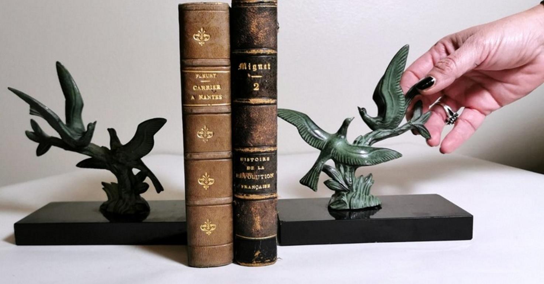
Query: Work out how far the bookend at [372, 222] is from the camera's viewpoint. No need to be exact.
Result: Approximately 663 millimeters.
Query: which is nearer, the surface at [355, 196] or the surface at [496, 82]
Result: That's the surface at [355, 196].
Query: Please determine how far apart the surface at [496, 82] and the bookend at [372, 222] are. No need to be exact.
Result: Straight line: 230 millimeters.
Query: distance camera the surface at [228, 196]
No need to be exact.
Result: I'd estimate 626 millimeters.
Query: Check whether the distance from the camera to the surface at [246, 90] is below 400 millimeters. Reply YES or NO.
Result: NO
